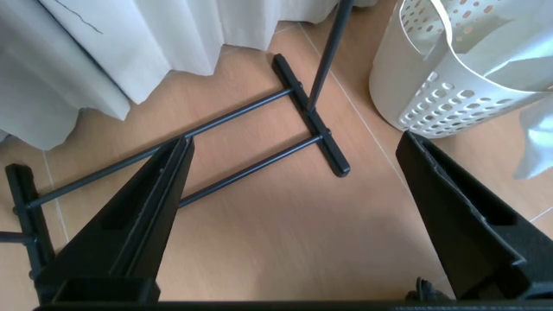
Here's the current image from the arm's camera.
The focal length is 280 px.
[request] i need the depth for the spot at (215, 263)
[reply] Around 68.7 centimetres.
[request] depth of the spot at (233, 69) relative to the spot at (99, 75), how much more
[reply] Roughly 24.7 centimetres farther from the camera.
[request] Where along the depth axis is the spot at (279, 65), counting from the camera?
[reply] Roughly 83.4 centimetres.
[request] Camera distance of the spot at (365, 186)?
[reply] The spot at (365, 186) sits about 76.2 centimetres away.
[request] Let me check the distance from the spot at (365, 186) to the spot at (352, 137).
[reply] approx 14.2 centimetres
